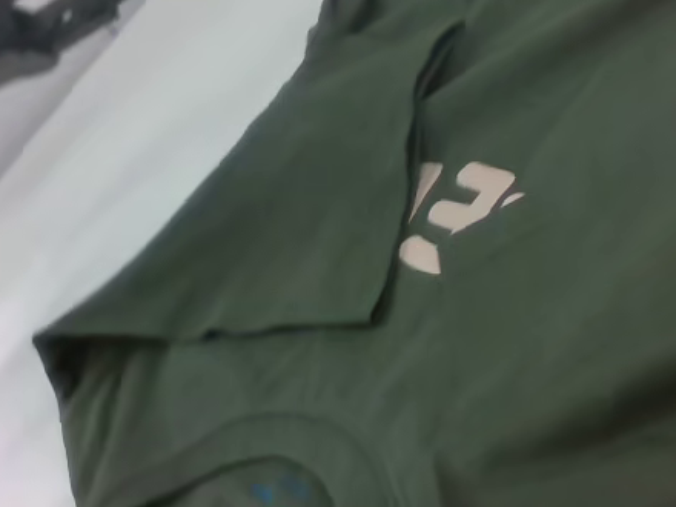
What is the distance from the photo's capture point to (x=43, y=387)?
0.555m

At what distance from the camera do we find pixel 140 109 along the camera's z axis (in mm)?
735

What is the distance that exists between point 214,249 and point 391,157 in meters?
0.115

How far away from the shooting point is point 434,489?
1.007ft

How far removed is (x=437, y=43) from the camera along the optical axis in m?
0.469

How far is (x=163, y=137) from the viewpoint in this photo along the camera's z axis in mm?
670

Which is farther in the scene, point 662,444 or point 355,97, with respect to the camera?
point 355,97

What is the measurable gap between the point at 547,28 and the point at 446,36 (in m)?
0.060

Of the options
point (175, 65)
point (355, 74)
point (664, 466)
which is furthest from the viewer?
point (175, 65)

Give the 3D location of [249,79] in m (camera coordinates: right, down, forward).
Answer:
(-0.060, -0.118, 0.634)

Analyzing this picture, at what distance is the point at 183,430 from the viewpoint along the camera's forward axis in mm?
423

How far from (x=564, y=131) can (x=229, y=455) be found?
7.63 inches

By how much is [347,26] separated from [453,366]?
0.891 feet

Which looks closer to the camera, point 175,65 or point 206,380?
point 206,380

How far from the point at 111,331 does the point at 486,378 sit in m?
0.233

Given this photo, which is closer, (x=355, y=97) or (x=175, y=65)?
(x=355, y=97)

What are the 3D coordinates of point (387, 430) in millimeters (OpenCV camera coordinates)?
(18, 65, 342)

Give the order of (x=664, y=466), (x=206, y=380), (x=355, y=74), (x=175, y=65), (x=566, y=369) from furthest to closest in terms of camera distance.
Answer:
(x=175, y=65), (x=355, y=74), (x=206, y=380), (x=566, y=369), (x=664, y=466)

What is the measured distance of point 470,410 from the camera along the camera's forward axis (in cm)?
32.1

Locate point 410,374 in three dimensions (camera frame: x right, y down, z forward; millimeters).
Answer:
(28, 46, 353)

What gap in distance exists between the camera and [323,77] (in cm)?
52.1

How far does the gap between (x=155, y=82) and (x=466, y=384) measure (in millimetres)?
500

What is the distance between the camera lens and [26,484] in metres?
0.501
